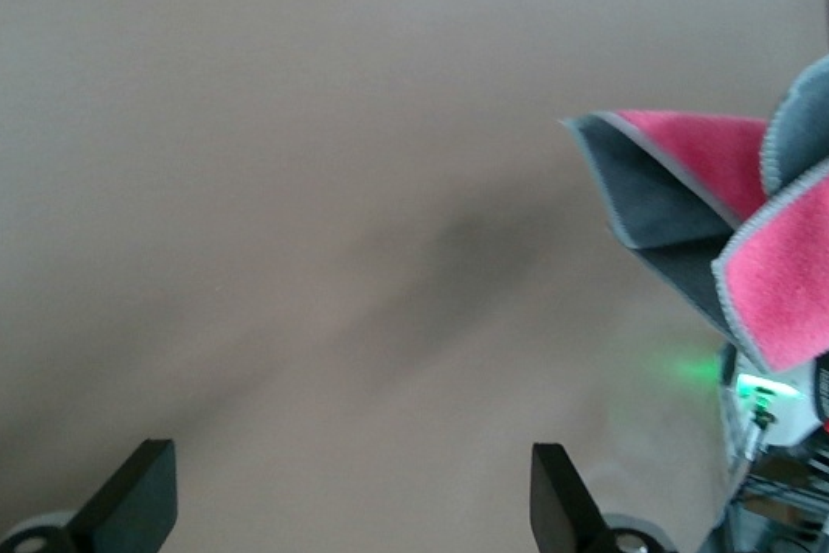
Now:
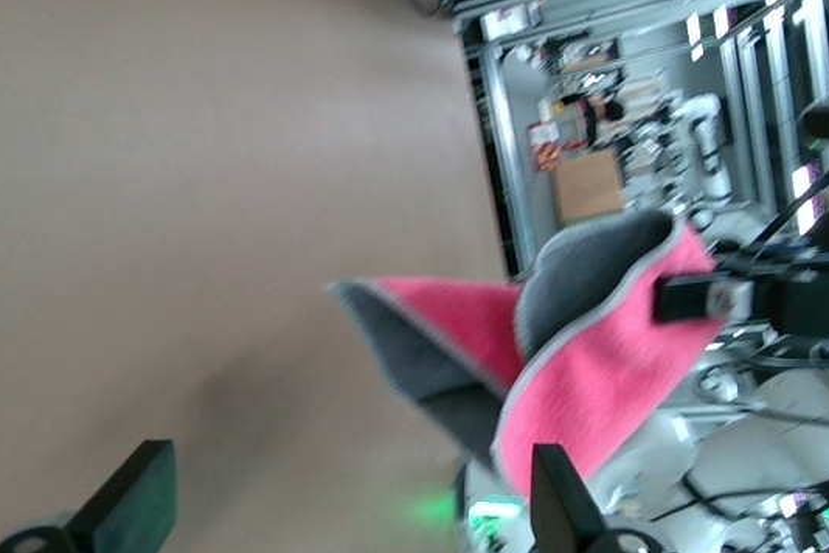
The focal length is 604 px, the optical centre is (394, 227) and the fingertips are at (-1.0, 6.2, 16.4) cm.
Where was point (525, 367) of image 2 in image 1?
[765, 204]
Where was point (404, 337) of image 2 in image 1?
[636, 177]
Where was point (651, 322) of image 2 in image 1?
out of view
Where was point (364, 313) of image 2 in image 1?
[597, 150]
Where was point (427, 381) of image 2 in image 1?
[659, 225]
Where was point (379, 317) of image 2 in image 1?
[613, 155]
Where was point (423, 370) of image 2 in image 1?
[653, 213]
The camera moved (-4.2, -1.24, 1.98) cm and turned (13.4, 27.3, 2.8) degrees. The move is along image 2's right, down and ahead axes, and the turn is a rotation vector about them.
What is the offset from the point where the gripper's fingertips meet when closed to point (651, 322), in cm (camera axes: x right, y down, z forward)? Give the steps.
Match in image 1: out of view, so can't triangulate
Depth ≈ 27.8 cm
Right of the camera = (x - centre x) · depth / focal length = (651 - 394) · 27.8 / 604 = 11.8 cm
Down from the camera = (y - centre y) · depth / focal length = (322 - 227) · 27.8 / 604 = 4.4 cm
Offset = (right, down, depth) - fingertips = (11.8, 4.4, 27.8) - (-1.0, 6.2, 16.4) = (12.8, -1.8, 11.4) cm
Between the fingers? no
